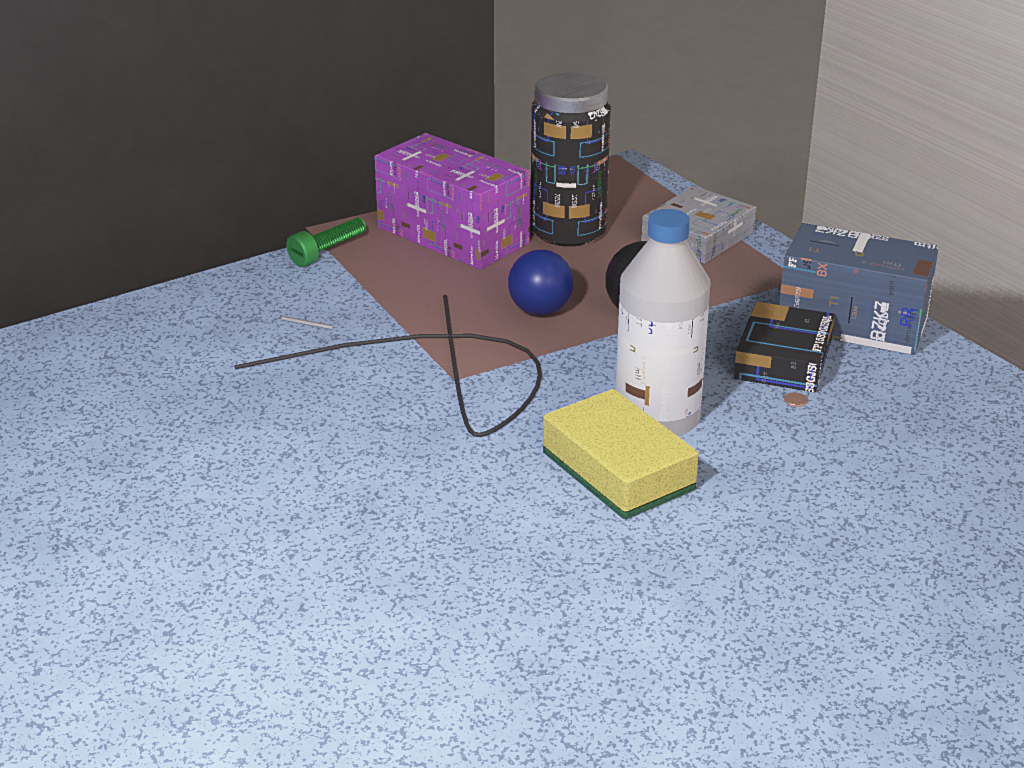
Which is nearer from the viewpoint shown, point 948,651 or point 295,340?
point 948,651

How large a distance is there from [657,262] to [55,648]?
0.49 metres

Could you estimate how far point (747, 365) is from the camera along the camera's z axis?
4.222 ft

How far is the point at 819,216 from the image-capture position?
1.87 meters

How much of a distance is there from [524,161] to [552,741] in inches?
103.13

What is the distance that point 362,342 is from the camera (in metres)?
1.34

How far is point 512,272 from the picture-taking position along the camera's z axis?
1.36 meters

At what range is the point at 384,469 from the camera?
1192 millimetres

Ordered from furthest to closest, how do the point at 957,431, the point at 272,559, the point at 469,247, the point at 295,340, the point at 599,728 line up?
the point at 469,247, the point at 295,340, the point at 957,431, the point at 272,559, the point at 599,728

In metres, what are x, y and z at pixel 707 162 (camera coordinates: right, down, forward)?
(0.424, -0.480, 3.478)

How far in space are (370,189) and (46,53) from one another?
42.5 cm

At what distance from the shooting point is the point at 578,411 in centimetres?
119.5

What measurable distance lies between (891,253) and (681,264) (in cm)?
25.4

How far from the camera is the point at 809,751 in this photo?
3.116 ft

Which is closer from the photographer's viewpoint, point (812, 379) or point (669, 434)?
point (669, 434)

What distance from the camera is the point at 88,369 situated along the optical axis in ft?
4.30

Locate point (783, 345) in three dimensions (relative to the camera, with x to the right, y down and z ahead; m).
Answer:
(0.218, -0.031, 1.289)

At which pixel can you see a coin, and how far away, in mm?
(795,399), 1269 mm
